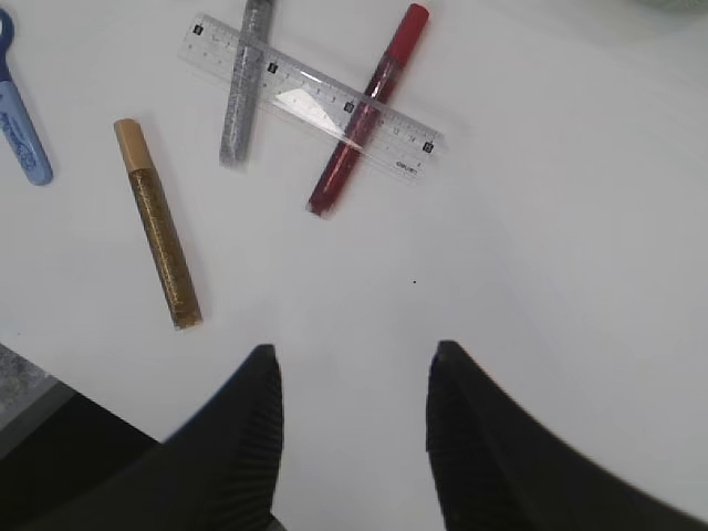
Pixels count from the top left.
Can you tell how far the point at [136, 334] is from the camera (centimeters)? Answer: 33.8 centimeters
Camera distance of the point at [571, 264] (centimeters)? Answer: 30.2 centimeters
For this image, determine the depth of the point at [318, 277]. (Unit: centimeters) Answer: 32.1 centimeters
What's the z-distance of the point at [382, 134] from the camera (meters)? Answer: 0.303 meters
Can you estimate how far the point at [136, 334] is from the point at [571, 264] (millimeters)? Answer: 261 millimeters
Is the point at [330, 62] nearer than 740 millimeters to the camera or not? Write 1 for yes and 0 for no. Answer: 1
